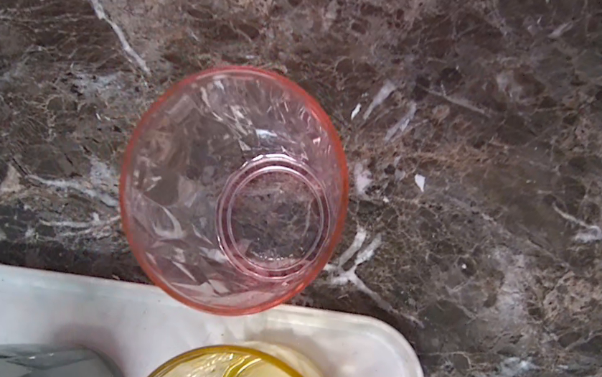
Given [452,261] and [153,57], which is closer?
[452,261]

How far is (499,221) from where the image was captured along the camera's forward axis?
24.9cm

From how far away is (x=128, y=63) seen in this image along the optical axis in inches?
11.36

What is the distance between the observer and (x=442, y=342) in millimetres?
243

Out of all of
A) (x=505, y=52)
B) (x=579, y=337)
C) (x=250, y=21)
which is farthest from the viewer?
(x=250, y=21)

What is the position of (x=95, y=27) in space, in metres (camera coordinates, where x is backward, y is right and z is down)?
(-0.294, -0.116, -0.083)

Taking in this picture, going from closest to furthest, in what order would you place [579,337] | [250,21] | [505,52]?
[579,337], [505,52], [250,21]

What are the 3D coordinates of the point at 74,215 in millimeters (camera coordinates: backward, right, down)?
(-279, -127, 16)

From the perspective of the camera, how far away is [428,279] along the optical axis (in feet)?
0.82

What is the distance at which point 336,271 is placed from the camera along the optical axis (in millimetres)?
256

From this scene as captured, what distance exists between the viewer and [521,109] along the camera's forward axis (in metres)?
0.26

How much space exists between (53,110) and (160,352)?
14.3cm

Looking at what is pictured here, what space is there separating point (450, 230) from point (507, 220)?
0.03m

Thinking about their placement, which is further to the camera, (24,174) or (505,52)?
(24,174)

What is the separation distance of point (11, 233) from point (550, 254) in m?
0.30

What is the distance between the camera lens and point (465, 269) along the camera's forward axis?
0.812ft

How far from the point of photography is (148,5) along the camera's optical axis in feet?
0.96

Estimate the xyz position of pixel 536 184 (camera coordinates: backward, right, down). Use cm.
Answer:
(-25.0, 12.4, -0.1)

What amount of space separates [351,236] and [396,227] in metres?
0.02

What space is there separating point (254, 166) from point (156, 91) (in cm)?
7.0

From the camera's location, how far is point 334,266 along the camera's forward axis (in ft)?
0.84

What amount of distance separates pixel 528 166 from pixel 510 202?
2.0 cm
